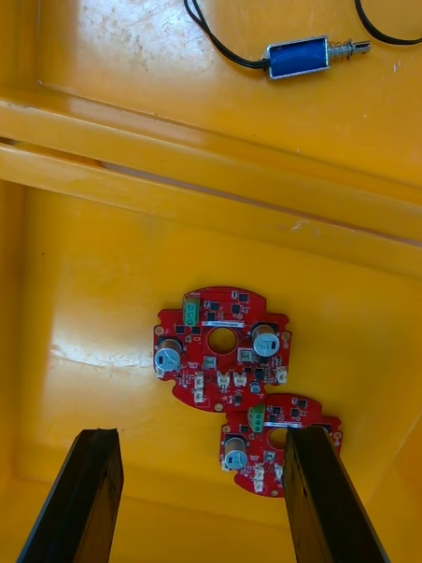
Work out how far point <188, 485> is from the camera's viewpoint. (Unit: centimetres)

Approximately 31.4 cm.

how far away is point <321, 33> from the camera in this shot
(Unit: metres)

Approximately 0.181 m.

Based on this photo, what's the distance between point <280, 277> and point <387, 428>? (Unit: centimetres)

roughly 15.2 cm

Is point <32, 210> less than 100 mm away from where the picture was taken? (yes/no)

no

